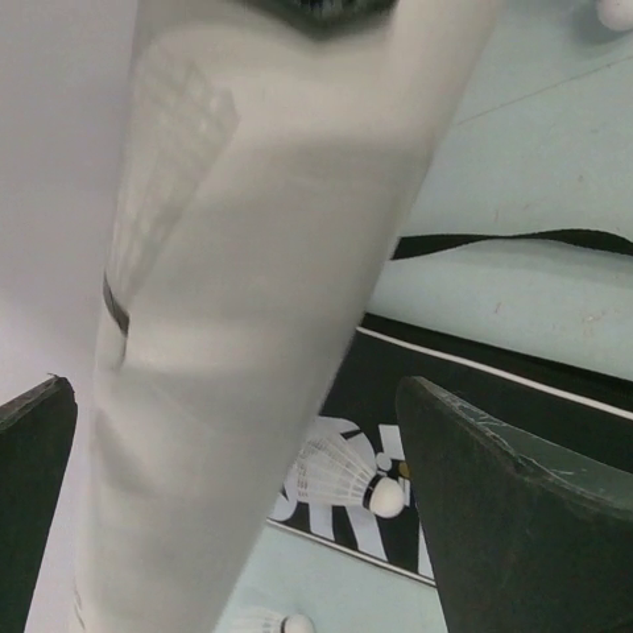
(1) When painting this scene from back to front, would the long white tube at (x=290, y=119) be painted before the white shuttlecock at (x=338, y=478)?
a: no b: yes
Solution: a: no
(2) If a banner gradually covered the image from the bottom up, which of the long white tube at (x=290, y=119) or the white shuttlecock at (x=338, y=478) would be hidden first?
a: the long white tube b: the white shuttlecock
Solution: b: the white shuttlecock
